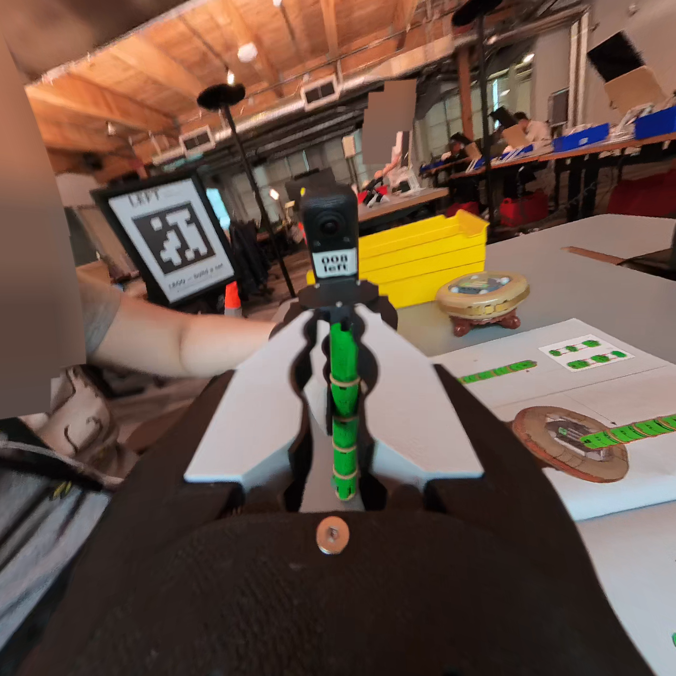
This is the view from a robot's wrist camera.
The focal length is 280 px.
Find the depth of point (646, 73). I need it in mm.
I'd estimate 1520mm.

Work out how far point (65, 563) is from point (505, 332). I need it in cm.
My estimate is 46.6cm.

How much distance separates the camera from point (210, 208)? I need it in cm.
Maybe 79.5cm.

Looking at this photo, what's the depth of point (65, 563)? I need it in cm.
Somewhere near 22.4cm.

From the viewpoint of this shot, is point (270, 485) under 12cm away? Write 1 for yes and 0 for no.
1

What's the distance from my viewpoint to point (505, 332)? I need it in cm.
I'd estimate 33.6cm.

